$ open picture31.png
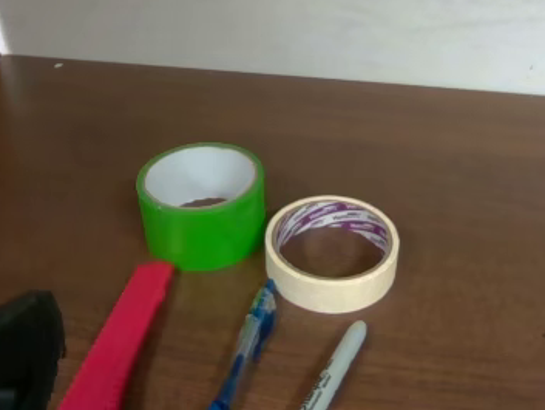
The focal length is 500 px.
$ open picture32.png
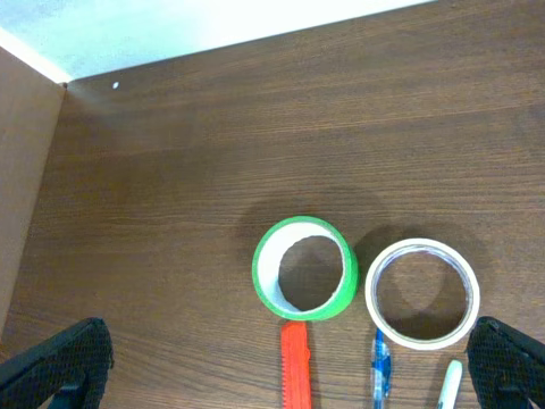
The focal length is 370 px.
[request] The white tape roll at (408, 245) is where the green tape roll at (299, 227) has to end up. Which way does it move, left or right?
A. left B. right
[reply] B
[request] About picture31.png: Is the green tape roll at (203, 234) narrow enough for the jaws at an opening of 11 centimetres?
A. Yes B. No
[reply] A
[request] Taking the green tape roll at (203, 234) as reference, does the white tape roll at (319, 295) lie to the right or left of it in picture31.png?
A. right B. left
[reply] A
